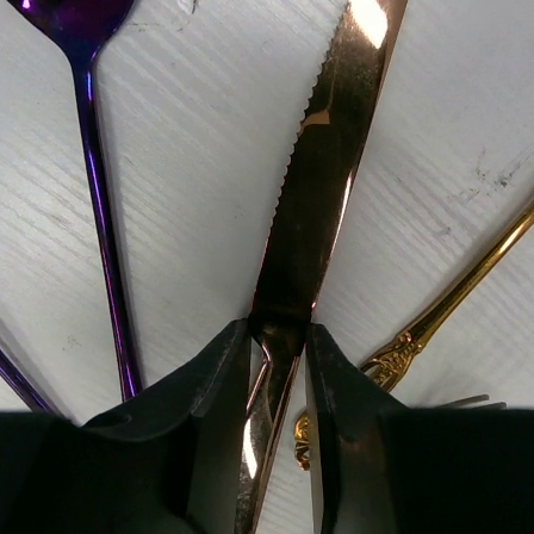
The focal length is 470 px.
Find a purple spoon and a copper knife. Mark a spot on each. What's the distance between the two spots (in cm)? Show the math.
Purple spoon: at (79, 16), depth ≈ 10.6 cm
Copper knife: at (333, 131), depth ≈ 12.3 cm
Difference across the image ≈ 6.4 cm
Depth difference = 12.3 − 10.6 = 1.7 cm
Distance = √(difference across the image² + depth difference²) = √(6.4² + 1.7²) = 6.6 cm
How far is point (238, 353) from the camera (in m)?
0.116
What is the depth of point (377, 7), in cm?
11.2
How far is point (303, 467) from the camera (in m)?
0.174
